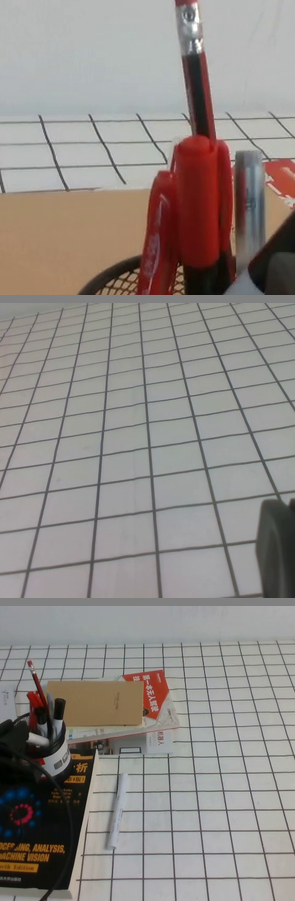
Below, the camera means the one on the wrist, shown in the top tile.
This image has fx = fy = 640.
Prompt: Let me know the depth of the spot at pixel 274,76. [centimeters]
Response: About 65.3 cm

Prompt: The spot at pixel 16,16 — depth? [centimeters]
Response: About 55.1 cm

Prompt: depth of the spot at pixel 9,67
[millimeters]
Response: About 573 mm

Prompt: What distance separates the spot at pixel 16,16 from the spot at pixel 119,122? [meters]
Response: About 0.136 m

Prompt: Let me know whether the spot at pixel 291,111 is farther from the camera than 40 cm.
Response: Yes

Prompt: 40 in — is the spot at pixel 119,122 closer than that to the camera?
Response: Yes

